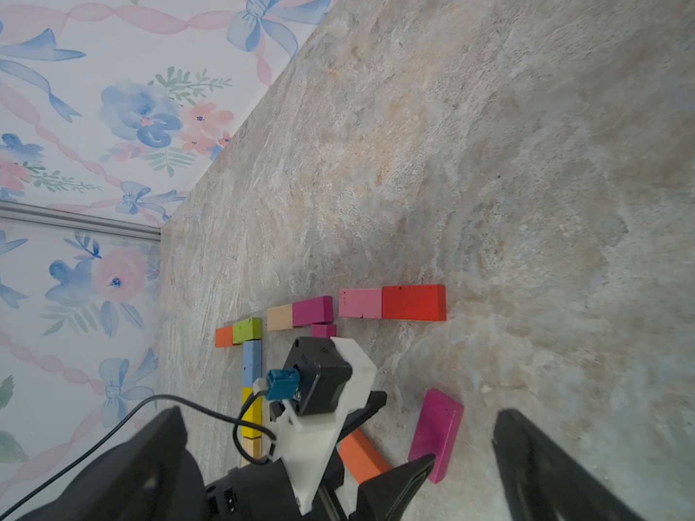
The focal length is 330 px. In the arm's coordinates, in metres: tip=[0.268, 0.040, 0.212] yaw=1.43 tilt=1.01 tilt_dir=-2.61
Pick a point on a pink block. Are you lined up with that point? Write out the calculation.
Pink block: at (441, 412)
Going straight down, the gripper lands at: (546, 373)
Error right in the image ~ -0.080 m
Error up in the image ~ -0.035 m
Image right, in the arm's axes = (cos(yaw), sin(yaw)) = (cos(1.43), sin(1.43)) = (0.140, 0.990)
Image up, in the arm's axes = (-sin(yaw), cos(yaw)) = (-0.990, 0.140)
Move = error right * image right + error up * image up = -0.080 * (0.140, 0.990) + (-0.035) * (-0.990, 0.140) = (0.023, -0.084) m
Goal = tip + move = (0.268, 0.040) + (0.023, -0.084) = (0.291, -0.044) m
Distance to move = sqrt(0.023**2 + (-0.084)**2) = 0.087 m
Lined up (within 0.02 m)? 0.087 >= 0.02, so no
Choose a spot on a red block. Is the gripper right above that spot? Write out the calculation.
Red block: at (409, 303)
Going straight down, the gripper lands at: (546, 373)
Error right in the image ~ -0.102 m
Error up in the image ~ 0.052 m
Image right, in the arm's axes = (cos(yaw), sin(yaw)) = (cos(1.43), sin(1.43)) = (0.140, 0.990)
Image up, in the arm's axes = (-sin(yaw), cos(yaw)) = (-0.990, 0.140)
Move = error right * image right + error up * image up = -0.102 * (0.140, 0.990) + 0.052 * (-0.990, 0.140) = (-0.066, -0.094) m
Goal = tip + move = (0.268, 0.040) + (-0.066, -0.094) = (0.202, -0.054) m
Distance to move = sqrt((-0.066)**2 + (-0.094)**2) = 0.115 m
Lined up (within 0.02 m)? 0.115 >= 0.02, so no
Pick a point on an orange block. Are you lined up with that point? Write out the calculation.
Orange block: at (364, 461)
Going straight down, the gripper lands at: (546, 373)
Error right in the image ~ -0.163 m
Error up in the image ~ -0.085 m
Image right, in the arm's axes = (cos(yaw), sin(yaw)) = (cos(1.43), sin(1.43)) = (0.140, 0.990)
Image up, in the arm's axes = (-sin(yaw), cos(yaw)) = (-0.990, 0.140)
Move = error right * image right + error up * image up = -0.163 * (0.140, 0.990) + (-0.085) * (-0.990, 0.140) = (0.061, -0.173) m
Goal = tip + move = (0.268, 0.040) + (0.061, -0.173) = (0.329, -0.133) m
Distance to move = sqrt(0.061**2 + (-0.173)**2) = 0.183 m
Lined up (within 0.02 m)? 0.183 >= 0.02, so no
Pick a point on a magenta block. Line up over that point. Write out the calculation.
Magenta block: at (312, 310)
Going straight down, the gripper lands at: (546, 373)
Error right in the image ~ -0.245 m
Error up in the image ~ 0.051 m
Image right, in the arm's axes = (cos(yaw), sin(yaw)) = (cos(1.43), sin(1.43)) = (0.140, 0.990)
Image up, in the arm's axes = (-sin(yaw), cos(yaw)) = (-0.990, 0.140)
Move = error right * image right + error up * image up = -0.245 * (0.140, 0.990) + 0.051 * (-0.990, 0.140) = (-0.085, -0.235) m
Goal = tip + move = (0.268, 0.040) + (-0.085, -0.235) = (0.183, -0.195) m
Distance to move = sqrt((-0.085)**2 + (-0.235)**2) = 0.250 m
Already lined up (within 0.02 m)? 0.250 >= 0.02, so no
